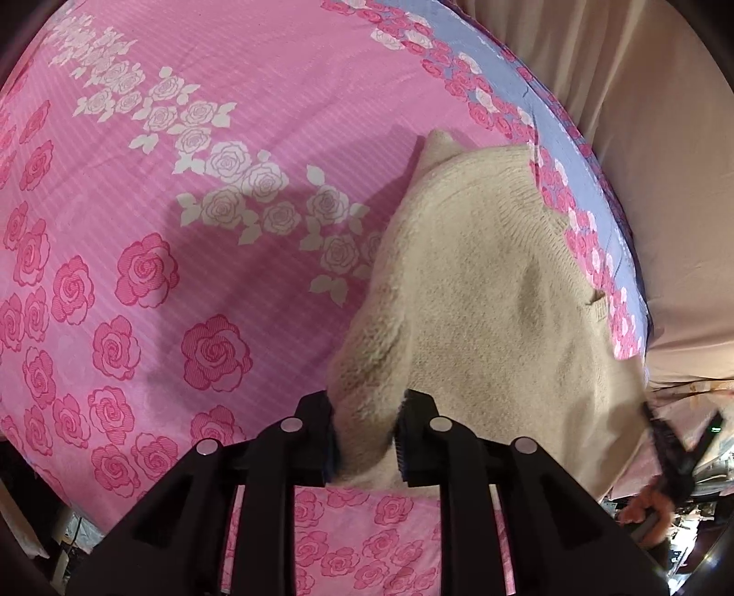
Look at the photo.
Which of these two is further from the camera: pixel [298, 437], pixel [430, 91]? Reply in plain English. As for pixel [298, 437] and pixel [430, 91], the farther away is pixel [430, 91].
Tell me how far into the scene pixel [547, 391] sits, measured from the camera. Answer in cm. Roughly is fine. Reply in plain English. In this image, the depth of pixel [547, 391] is roughly 21cm.
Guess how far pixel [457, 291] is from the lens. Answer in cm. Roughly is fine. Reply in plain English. Measured from the camera, pixel [457, 291] is 18cm away.
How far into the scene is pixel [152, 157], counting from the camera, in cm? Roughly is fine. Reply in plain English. The estimated depth of pixel [152, 157] from the camera is 11cm.
